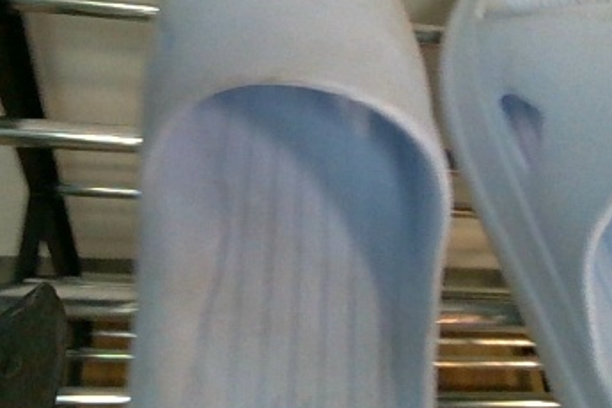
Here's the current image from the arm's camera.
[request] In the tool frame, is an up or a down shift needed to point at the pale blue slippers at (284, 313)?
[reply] It's down.
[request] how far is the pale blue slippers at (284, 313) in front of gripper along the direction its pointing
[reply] Something like 8.0 centimetres.
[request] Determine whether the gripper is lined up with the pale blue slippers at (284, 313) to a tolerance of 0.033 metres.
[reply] No.
